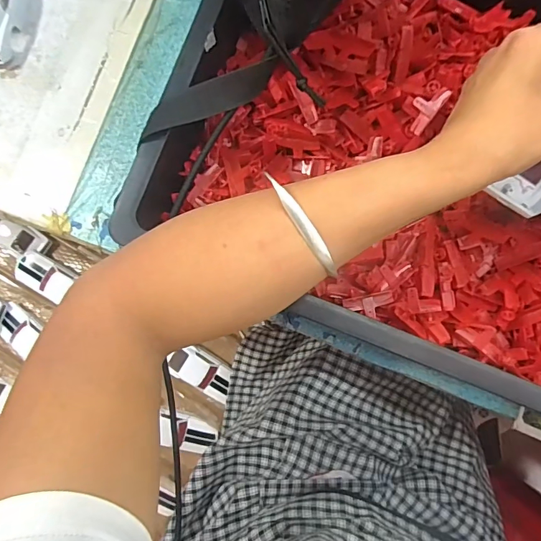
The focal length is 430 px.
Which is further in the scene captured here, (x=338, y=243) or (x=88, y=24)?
(x=88, y=24)

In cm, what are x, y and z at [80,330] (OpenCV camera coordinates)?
(-10.1, 3.2, 22.2)

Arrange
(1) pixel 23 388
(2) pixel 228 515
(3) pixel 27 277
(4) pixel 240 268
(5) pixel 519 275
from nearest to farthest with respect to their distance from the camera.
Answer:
(1) pixel 23 388
(4) pixel 240 268
(5) pixel 519 275
(2) pixel 228 515
(3) pixel 27 277

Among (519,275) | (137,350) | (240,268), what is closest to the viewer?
(137,350)

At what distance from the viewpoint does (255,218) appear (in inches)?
10.10

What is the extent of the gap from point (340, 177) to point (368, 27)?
0.624ft

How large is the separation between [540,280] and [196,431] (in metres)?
0.47

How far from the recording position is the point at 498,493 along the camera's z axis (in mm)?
945

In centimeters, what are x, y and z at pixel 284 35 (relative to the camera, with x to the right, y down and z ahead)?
(0.9, -16.0, 31.5)

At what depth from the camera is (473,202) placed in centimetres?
37.1

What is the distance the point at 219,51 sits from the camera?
37.6 centimetres

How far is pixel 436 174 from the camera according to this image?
0.26 meters

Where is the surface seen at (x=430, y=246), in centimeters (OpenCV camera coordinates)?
(12.9, -1.8, 36.3)

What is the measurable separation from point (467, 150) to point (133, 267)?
202 millimetres

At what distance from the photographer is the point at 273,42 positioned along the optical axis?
31.4cm

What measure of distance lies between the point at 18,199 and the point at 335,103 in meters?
0.30

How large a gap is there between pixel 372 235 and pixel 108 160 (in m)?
0.28

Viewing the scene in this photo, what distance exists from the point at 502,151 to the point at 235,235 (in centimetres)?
15.9

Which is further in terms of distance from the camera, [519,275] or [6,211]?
[6,211]

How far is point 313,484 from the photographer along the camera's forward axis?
16.60 inches

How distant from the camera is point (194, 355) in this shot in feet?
1.97

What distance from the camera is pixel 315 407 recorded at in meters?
0.44

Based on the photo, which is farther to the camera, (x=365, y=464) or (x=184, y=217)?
(x=365, y=464)
